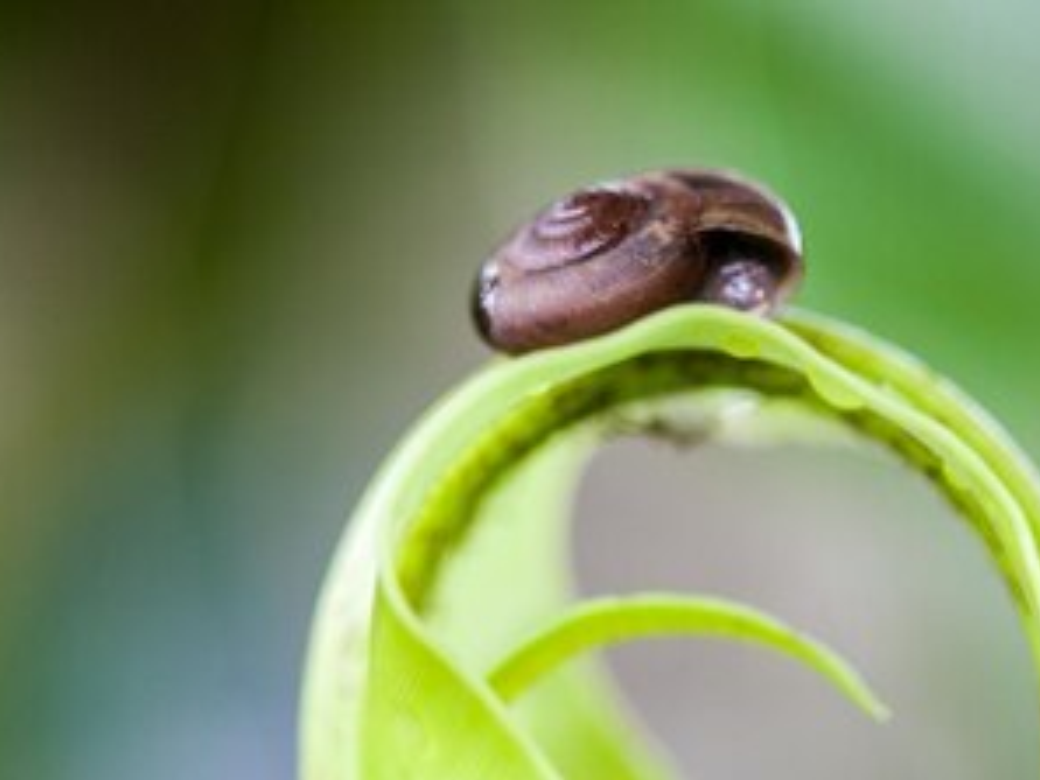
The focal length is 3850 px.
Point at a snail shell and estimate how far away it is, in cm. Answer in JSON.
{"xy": [639, 257], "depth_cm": 17.0}
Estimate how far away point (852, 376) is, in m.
0.16
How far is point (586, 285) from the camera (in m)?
0.17
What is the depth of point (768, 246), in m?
0.17
